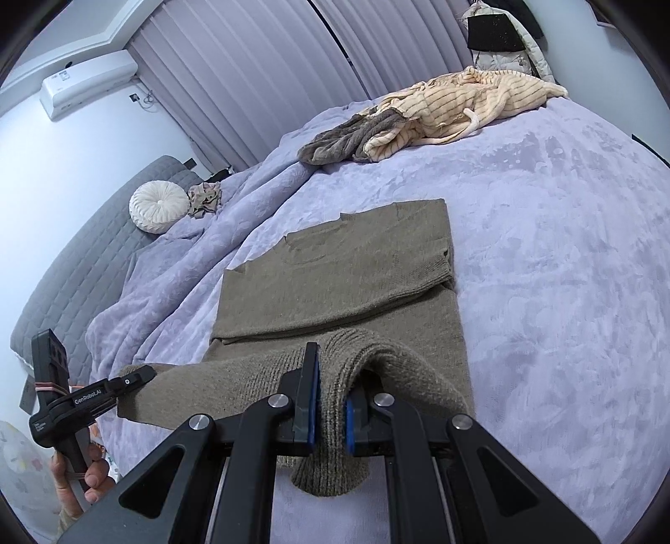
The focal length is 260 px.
(1) Point to the olive-brown knit sweater, then give the depth in cm.
Solution: (335, 285), 36.4 cm
